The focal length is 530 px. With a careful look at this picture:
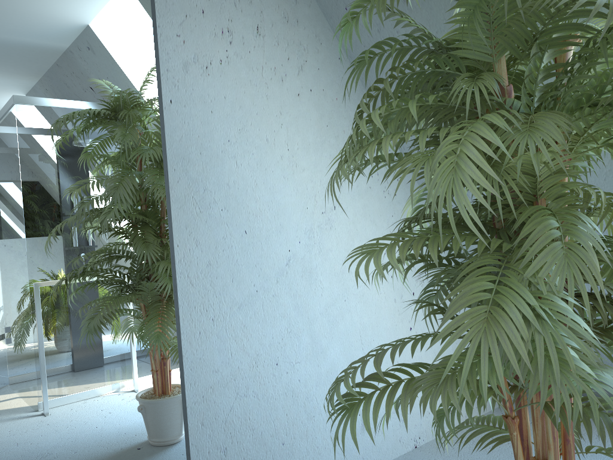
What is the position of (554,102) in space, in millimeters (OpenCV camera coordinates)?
(516, -265, 1104)

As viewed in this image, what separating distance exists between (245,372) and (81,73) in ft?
3.76

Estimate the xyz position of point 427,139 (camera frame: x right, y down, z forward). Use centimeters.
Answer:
(54, -41, 239)

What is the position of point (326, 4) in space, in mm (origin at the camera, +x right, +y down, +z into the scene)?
(84, -944, 2224)

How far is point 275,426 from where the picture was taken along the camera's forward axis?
201 cm

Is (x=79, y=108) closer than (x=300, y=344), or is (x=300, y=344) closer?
(x=79, y=108)

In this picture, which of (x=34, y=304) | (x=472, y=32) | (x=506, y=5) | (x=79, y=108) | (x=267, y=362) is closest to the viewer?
(x=506, y=5)

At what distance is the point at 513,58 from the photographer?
131 centimetres

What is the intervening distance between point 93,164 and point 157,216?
258 millimetres

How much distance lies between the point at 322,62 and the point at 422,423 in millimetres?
1737

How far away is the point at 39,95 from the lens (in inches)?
61.5

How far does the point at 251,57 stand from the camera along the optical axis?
6.64 feet

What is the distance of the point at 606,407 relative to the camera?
106cm

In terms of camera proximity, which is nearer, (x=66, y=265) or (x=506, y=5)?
(x=506, y=5)

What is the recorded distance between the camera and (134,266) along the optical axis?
5.63 ft

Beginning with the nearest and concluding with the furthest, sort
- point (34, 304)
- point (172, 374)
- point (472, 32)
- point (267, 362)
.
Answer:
point (472, 32) < point (34, 304) < point (172, 374) < point (267, 362)

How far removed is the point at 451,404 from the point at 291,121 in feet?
4.23

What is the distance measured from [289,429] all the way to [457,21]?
1.57 m

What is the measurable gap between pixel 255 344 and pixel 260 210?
1.64 feet

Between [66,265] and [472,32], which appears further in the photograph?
[66,265]

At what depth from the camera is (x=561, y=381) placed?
2.62 feet

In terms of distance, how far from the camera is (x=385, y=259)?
2442 mm

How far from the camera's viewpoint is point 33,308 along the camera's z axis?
152cm
